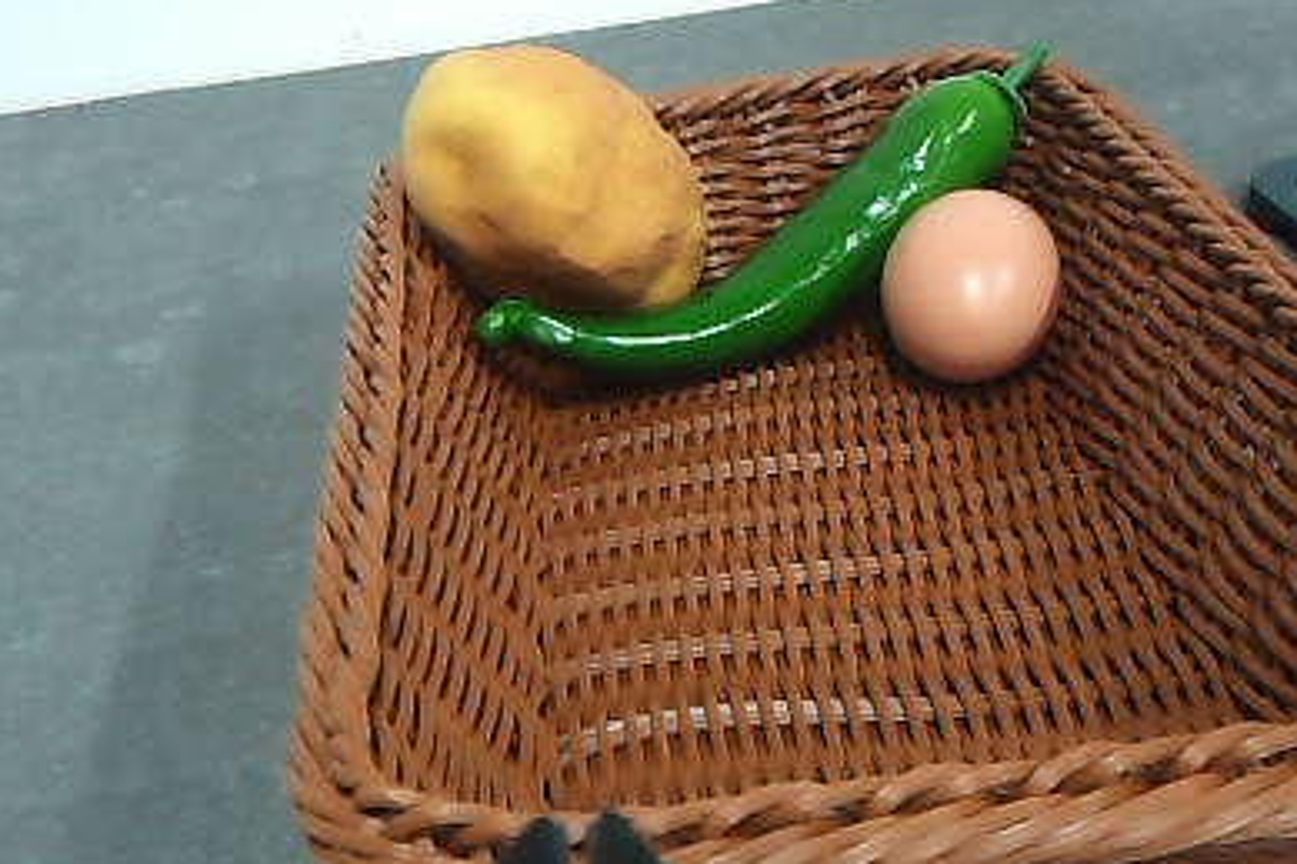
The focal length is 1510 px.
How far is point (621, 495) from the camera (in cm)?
36.2
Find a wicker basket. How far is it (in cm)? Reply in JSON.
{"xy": [955, 795], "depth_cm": 19.9}
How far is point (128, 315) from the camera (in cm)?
49.8
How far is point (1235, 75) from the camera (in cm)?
56.5
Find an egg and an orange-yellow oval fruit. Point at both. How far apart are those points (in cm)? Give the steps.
Egg: at (971, 281), depth ≈ 36.0 cm
Orange-yellow oval fruit: at (551, 178), depth ≈ 35.7 cm
Gap across the image ≈ 10.3 cm
Depth gap = 36.0 − 35.7 = 0.3 cm
Distance = √(gap across the image² + depth gap²) = √(10.3² + 0.3²) = 10.3 cm
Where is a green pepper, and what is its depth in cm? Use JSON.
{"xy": [805, 261], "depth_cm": 39.3}
